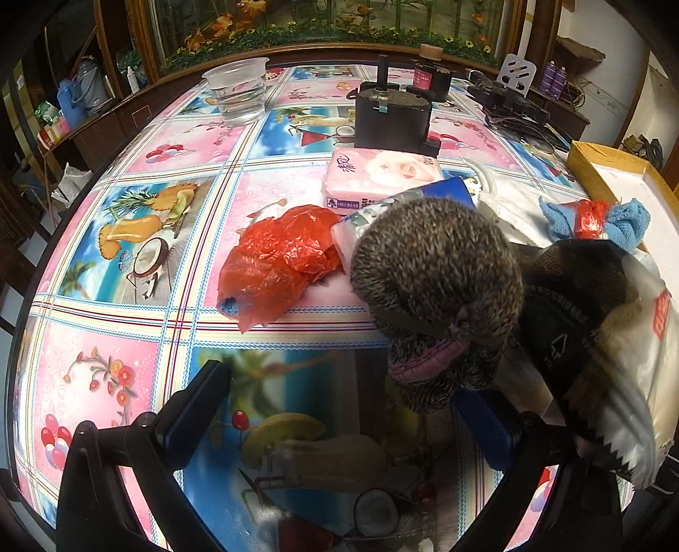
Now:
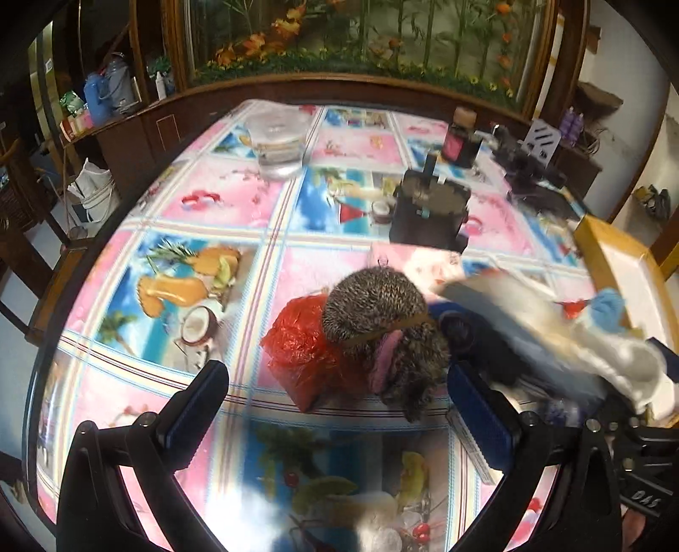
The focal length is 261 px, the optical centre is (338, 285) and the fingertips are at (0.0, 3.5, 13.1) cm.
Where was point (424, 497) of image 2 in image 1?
[421, 442]
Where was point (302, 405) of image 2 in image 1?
[252, 322]
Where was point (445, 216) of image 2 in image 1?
[405, 108]
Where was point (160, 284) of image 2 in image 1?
[119, 228]
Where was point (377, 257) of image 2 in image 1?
[337, 157]
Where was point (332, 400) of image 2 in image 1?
[287, 312]
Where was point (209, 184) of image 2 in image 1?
[173, 139]
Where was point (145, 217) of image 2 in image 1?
[112, 177]
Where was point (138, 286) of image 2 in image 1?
[100, 234]
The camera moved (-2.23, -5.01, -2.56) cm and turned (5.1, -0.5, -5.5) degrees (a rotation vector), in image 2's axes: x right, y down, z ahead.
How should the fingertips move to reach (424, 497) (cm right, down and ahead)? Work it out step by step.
Match in image 1: (421, 442)
Lens distortion: too large to triangulate
Depth: about 11.6 cm
Right of the camera: about 5.3 cm
Down from the camera: about 13.1 cm
Offset = (right, down, depth) - fingertips = (5.3, 13.1, 11.6) - (0.0, 3.5, 13.1) = (5.3, 9.6, -1.5) cm
Is that point where the fingertips would close? no
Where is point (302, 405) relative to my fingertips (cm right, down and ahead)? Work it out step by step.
Match in image 1: (252, 322)
Lens distortion: too large to triangulate
Depth: about 13.9 cm
Right of the camera: about -2.1 cm
Down from the camera: about 6.9 cm
Offset = (right, down, depth) - fingertips = (-2.1, 6.9, 13.9) - (0.0, 3.5, 13.1) = (-2.1, 3.4, 0.8) cm
Is that point where the fingertips would close? no
